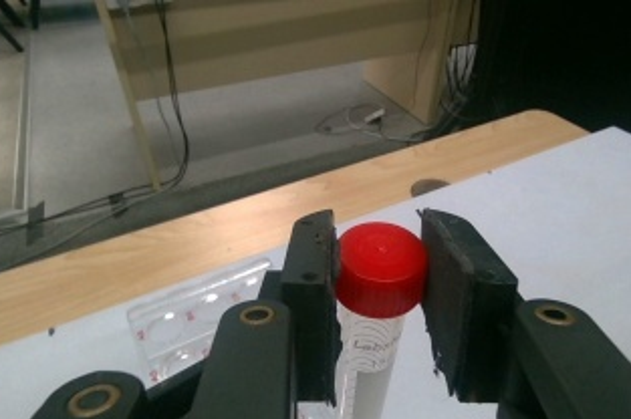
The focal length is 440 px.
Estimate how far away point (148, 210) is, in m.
1.49
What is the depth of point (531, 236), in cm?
36.7
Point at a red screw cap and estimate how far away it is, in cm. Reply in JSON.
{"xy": [384, 256], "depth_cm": 9.0}
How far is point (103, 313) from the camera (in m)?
0.31
